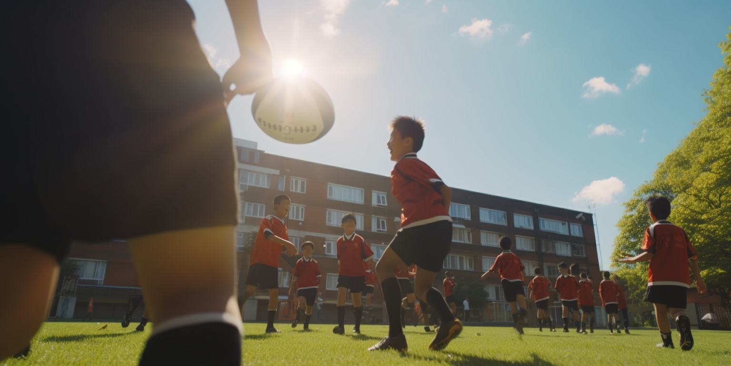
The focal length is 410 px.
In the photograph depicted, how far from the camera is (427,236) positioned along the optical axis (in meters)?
4.45

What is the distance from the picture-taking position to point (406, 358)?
12.1 ft

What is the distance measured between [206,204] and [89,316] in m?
39.0

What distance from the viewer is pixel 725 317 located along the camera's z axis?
1249 inches

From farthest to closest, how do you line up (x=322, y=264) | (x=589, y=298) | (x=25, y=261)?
(x=322, y=264), (x=589, y=298), (x=25, y=261)

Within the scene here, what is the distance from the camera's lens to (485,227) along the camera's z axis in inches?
2071

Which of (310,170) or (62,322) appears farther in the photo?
(310,170)

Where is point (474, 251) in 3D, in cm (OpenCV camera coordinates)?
(1327, 839, 5041)

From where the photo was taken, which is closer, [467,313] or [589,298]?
[589,298]

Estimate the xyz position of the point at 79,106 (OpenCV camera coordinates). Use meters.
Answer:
(-0.66, -0.18, 0.96)

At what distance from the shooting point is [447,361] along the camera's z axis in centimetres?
353

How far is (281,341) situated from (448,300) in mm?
13705

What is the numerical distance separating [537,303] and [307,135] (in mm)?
16189

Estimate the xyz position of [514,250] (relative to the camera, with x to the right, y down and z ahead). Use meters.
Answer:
(19.21, 8.70, 53.34)

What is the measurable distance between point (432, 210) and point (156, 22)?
3.78m

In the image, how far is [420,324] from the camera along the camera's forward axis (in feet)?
105

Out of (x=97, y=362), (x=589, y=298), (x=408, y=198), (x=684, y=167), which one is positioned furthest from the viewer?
(x=684, y=167)

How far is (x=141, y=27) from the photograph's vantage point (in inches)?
42.1

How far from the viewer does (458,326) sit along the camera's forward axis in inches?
164

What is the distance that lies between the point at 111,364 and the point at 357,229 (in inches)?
1604

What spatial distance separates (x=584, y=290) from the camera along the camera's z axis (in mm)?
16922

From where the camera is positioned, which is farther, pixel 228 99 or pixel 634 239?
pixel 634 239

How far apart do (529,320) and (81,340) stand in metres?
50.6
